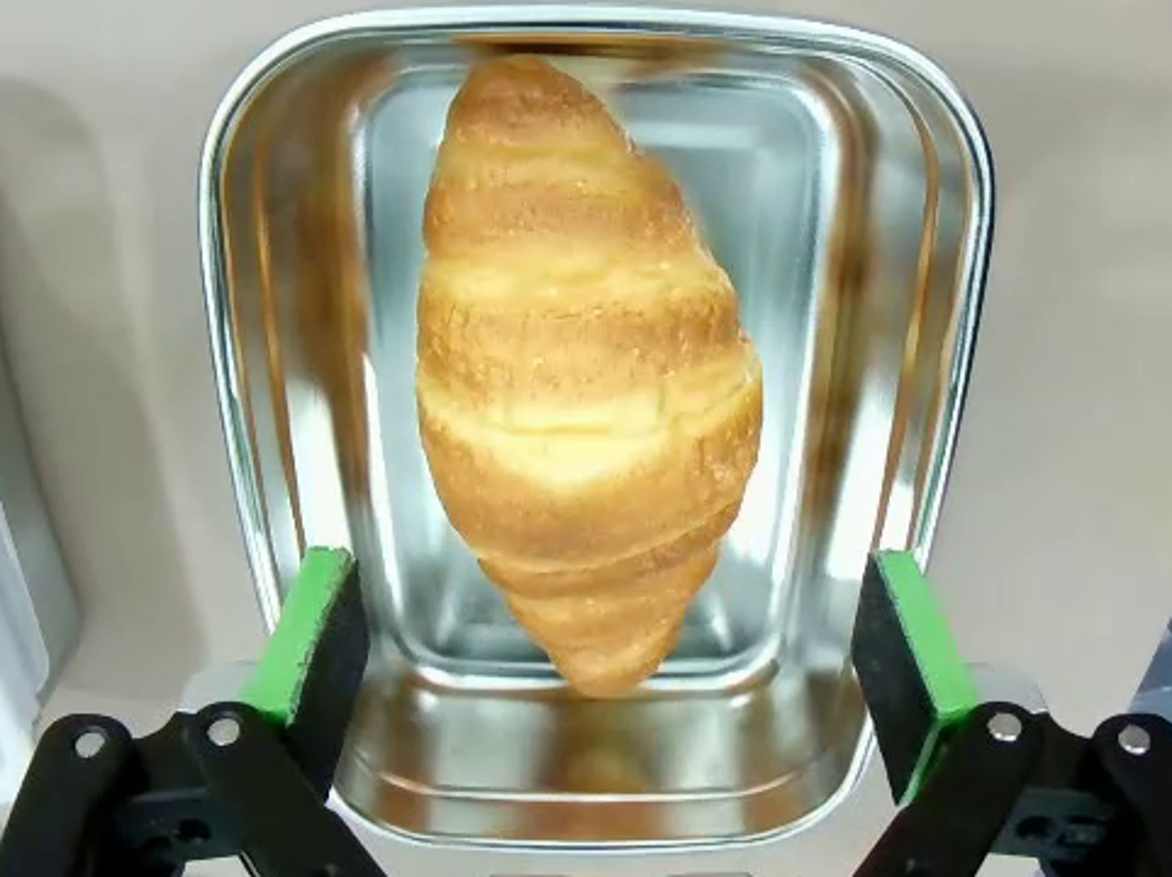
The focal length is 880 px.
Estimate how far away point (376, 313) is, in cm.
19.2
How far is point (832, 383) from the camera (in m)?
0.191
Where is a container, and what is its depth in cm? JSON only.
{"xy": [827, 152], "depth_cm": 17.6}
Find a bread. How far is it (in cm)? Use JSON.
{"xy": [588, 364], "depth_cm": 14.9}
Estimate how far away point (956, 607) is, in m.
0.228
